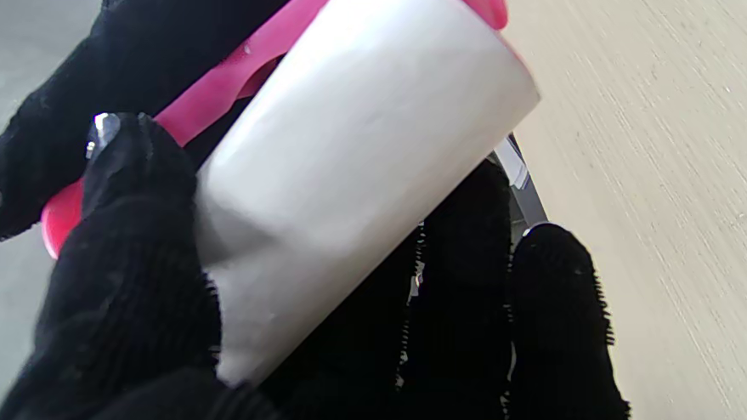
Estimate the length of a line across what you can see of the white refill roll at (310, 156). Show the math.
Physical span ~ 4.3 cm
Endpoints: (254, 101), (398, 243)
Span in the image = sqrt((398 - 254)**2 + (243 - 101)**2) = 202 px
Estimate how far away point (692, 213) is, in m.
0.306
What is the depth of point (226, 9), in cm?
13.9
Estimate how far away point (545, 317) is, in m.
0.105
